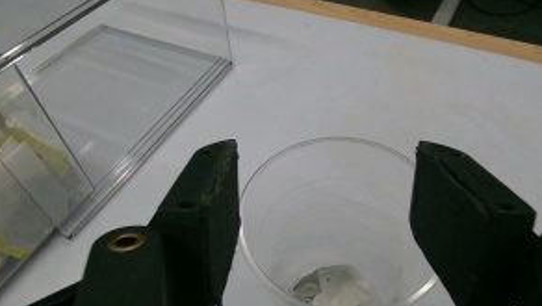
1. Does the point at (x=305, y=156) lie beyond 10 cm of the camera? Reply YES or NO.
YES.
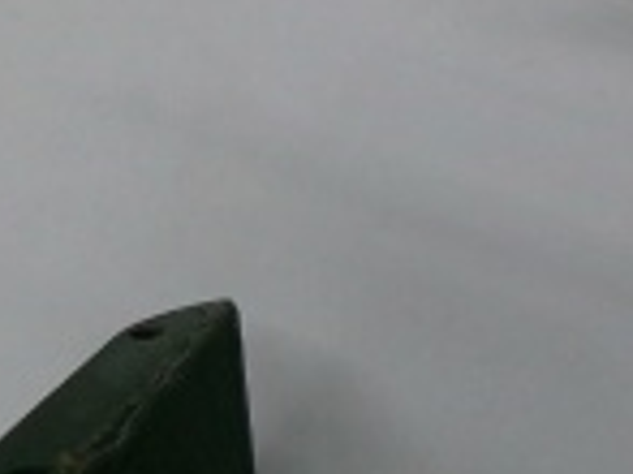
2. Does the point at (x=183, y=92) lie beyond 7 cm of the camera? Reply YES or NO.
YES.
